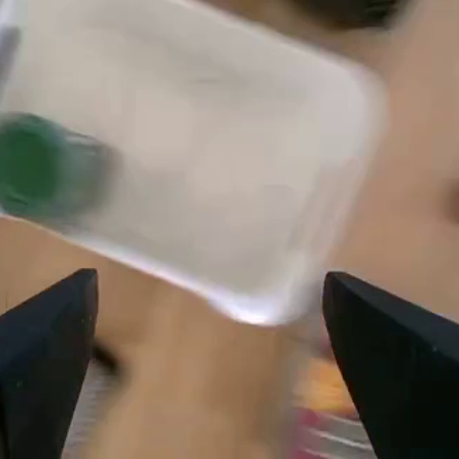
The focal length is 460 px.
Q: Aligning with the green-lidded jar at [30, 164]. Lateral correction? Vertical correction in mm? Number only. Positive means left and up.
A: [68, 8]
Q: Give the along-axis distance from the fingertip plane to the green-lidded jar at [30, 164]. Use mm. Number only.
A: 90
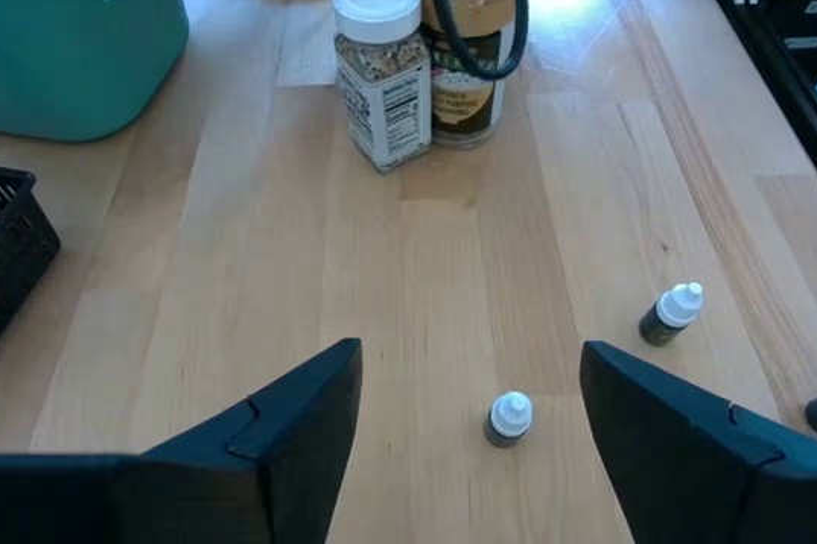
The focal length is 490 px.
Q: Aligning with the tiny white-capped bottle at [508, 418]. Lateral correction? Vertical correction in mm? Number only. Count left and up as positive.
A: [-26, -75]
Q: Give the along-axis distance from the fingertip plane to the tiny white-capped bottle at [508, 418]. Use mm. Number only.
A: 81
